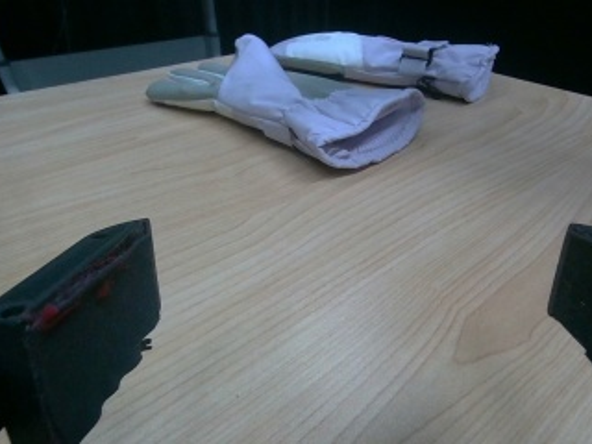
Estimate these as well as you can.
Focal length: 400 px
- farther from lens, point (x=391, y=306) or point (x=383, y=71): point (x=383, y=71)
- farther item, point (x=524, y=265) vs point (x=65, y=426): point (x=524, y=265)
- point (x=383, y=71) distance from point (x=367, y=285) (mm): 290
